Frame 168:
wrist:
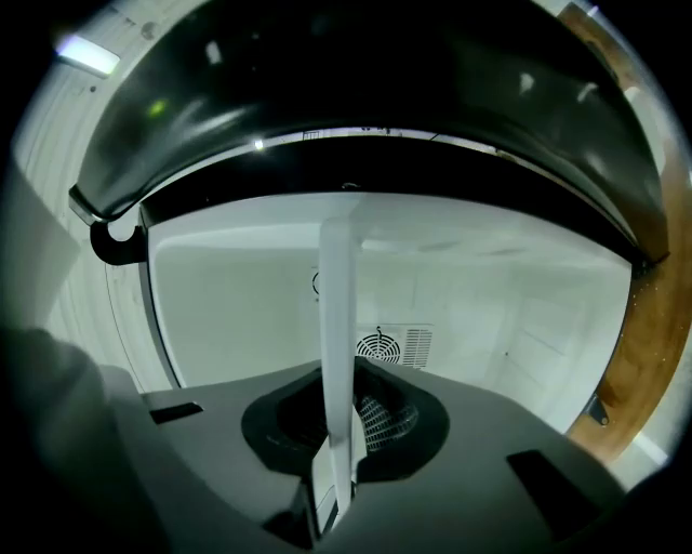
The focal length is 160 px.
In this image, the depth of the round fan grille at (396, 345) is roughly 10.1 inches.
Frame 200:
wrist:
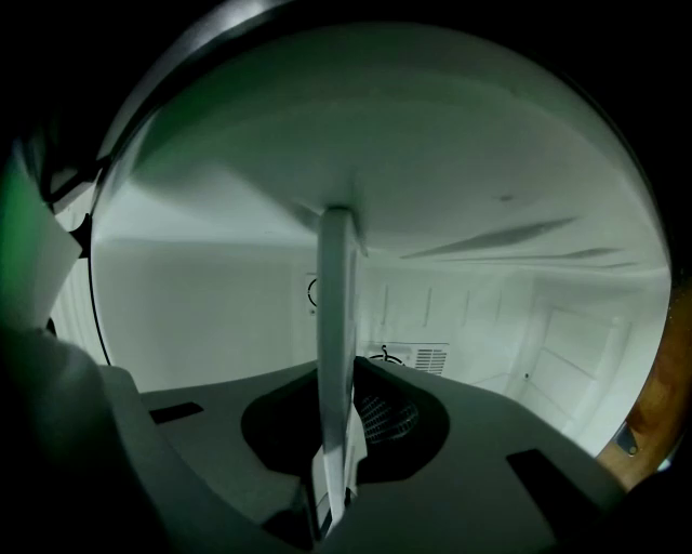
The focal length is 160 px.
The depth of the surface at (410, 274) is 7.7 inches.
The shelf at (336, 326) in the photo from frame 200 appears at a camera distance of 2.5 inches.
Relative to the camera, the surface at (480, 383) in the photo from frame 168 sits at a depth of 9.6 inches.
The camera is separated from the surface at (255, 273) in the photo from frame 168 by 9.8 inches.
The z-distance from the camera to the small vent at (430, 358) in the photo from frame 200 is 7.9 inches.
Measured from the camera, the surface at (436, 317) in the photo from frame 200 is 7.7 inches away.
